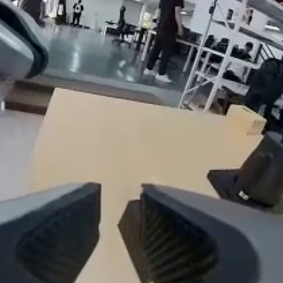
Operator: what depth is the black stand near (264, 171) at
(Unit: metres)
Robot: 0.453 meters.
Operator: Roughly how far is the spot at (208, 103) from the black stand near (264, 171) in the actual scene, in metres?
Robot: 2.231 meters.
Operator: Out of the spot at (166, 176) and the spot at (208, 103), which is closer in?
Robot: The spot at (166, 176).
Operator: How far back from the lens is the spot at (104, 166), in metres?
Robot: 0.497 meters.
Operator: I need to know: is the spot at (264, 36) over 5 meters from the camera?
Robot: No.
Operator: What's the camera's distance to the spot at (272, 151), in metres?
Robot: 0.446 meters.
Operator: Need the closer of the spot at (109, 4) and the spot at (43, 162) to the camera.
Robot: The spot at (43, 162).
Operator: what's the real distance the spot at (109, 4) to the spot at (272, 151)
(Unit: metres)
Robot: 5.816 meters.
